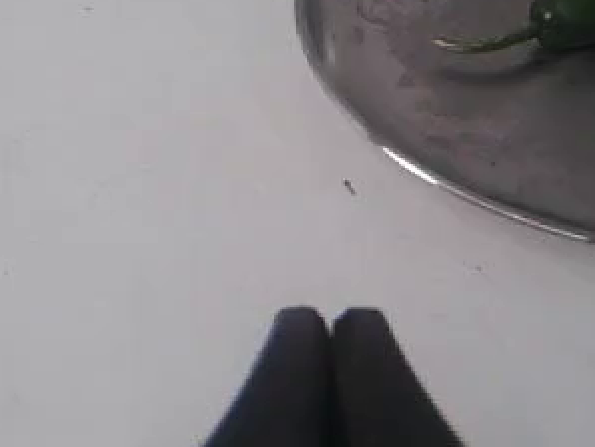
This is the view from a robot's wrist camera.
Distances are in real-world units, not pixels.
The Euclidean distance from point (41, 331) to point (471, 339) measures 12.2 cm.
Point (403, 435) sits 8.8 cm from the camera.
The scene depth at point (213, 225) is 31.3 cm.
